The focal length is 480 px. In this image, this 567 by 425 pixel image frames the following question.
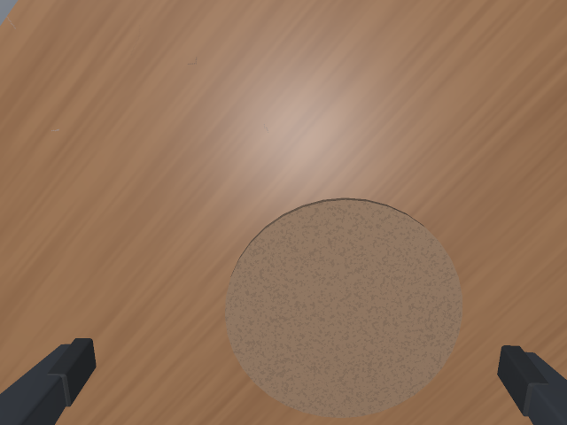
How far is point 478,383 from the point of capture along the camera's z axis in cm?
22.5

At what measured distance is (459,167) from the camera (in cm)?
20.0

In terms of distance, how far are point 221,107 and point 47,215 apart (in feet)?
0.291

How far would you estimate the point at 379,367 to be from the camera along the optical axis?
219mm

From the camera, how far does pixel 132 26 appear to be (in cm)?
18.8

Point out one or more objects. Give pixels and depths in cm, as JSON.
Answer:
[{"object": "coaster", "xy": [343, 308], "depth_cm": 21.2}]

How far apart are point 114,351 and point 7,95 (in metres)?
0.120

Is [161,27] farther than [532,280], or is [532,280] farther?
[532,280]

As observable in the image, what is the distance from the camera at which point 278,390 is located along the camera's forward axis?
8.75 inches

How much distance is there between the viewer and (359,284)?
0.685ft

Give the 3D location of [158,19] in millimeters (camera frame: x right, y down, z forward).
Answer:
(-49, -75, 187)

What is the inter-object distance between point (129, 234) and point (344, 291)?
0.316ft

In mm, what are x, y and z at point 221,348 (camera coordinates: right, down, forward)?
(-29, 62, 222)

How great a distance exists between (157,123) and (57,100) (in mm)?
41

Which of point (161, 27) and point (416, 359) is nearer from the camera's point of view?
point (161, 27)

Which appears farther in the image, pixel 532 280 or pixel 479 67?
pixel 532 280

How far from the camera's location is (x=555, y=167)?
0.200 meters

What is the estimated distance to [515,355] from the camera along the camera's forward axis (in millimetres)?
121
